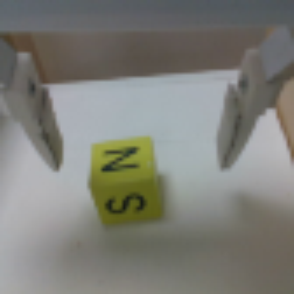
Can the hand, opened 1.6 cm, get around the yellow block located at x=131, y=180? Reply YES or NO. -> NO
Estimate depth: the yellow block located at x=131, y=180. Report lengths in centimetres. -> 19.1 cm
